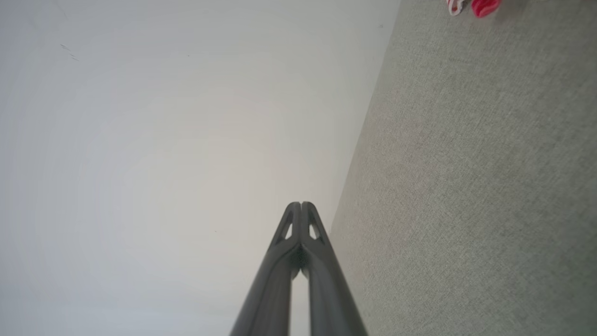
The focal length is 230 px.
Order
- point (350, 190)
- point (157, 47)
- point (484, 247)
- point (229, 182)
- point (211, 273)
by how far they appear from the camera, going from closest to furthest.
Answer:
point (484, 247)
point (350, 190)
point (157, 47)
point (229, 182)
point (211, 273)

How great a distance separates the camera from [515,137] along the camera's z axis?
0.132 m

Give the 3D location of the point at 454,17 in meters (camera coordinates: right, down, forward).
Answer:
(0.132, -0.127, 0.190)

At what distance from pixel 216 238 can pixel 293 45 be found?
682 mm

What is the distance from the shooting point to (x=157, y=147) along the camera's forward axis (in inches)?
25.82

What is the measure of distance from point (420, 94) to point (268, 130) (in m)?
0.456

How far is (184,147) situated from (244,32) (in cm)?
34.7

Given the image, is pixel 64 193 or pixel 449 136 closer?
pixel 449 136

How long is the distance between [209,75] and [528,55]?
57.8 centimetres

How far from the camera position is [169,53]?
0.532m

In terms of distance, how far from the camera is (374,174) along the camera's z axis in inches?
12.20

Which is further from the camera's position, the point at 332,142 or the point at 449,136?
the point at 332,142

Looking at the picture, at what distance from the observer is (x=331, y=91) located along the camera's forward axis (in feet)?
1.915

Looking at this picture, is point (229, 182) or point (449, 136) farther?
point (229, 182)

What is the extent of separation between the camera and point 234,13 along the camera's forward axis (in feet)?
1.629

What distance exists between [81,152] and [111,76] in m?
0.242

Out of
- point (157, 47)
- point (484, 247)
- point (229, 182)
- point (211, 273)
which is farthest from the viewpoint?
point (211, 273)

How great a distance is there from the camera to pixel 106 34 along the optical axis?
507mm

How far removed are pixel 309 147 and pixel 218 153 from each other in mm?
263

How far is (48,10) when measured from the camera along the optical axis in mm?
475

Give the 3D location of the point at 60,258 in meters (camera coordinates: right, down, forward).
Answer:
(-0.828, 0.317, 0.778)

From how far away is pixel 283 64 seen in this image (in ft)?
1.809

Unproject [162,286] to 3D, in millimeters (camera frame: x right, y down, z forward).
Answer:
(-529, 462, 899)
